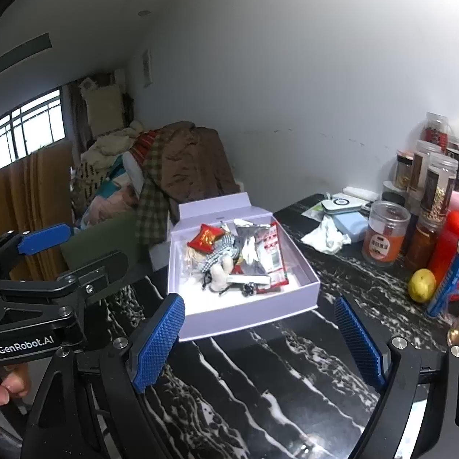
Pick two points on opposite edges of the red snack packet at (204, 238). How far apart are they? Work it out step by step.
Actual size ≈ 5.5 cm
Opposite edges: (197, 250), (213, 227)
Size in pixels = √((213 − 197)² + (250 − 227)²) = 28 px
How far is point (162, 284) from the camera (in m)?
0.404
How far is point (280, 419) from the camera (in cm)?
19.9
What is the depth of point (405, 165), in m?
0.443
